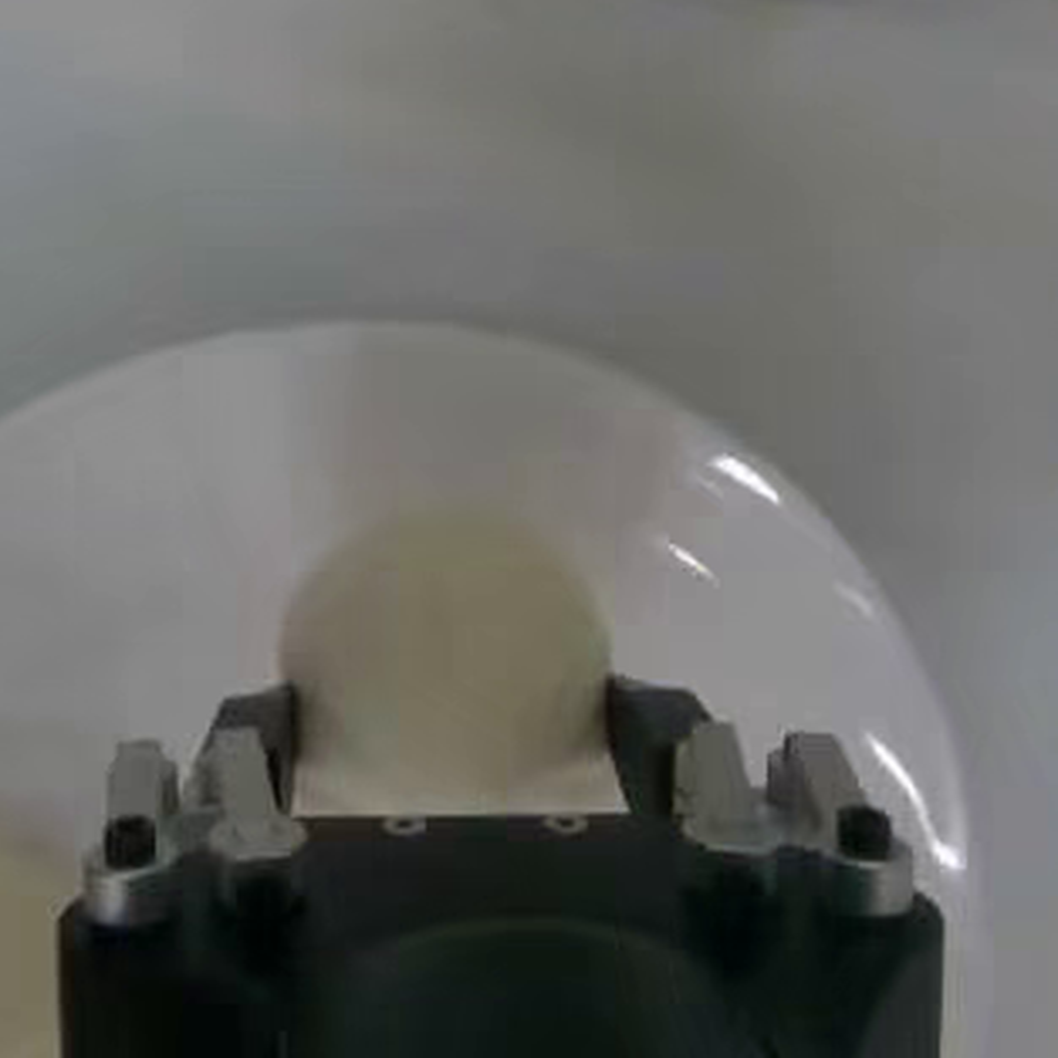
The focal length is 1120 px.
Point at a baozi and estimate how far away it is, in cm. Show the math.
Pixel: (451, 633)
Opposite edges: (282, 670), (609, 651)
Size in pixels = sqrt((609 - 282)^2 + (670 - 651)^2) = 328 px
Actual size ≈ 6.7 cm
Depth = focal length * actual size / size in pixels = 1120 * 6.7 / 328 = 22.9 cm
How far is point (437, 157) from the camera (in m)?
0.26
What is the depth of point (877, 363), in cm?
28.5
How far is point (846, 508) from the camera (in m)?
0.29
